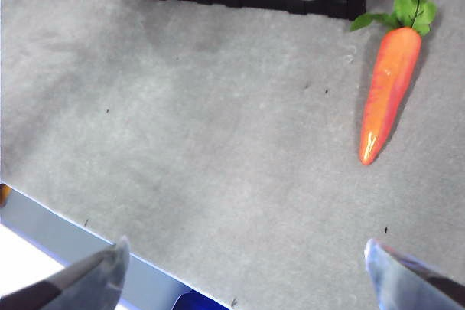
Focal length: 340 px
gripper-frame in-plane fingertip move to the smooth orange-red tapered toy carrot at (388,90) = 13 centimeters to the right; 3 centimeters up.
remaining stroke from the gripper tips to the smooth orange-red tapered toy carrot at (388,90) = 23 centimeters.
